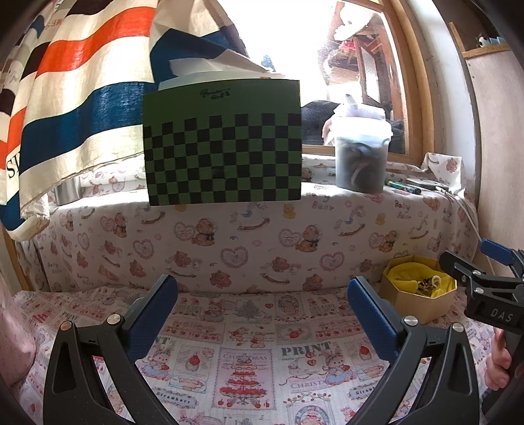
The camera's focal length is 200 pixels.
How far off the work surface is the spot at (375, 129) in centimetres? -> About 22.8 cm
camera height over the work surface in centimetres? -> About 18.2 cm
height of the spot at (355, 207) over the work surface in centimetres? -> About 12.3 cm
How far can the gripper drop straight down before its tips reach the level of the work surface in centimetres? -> About 11.0 cm
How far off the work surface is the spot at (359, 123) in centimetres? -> About 23.3 cm
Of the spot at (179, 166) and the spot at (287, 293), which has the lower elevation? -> The spot at (287, 293)
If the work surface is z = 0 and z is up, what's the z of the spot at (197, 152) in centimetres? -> About 19.0 cm
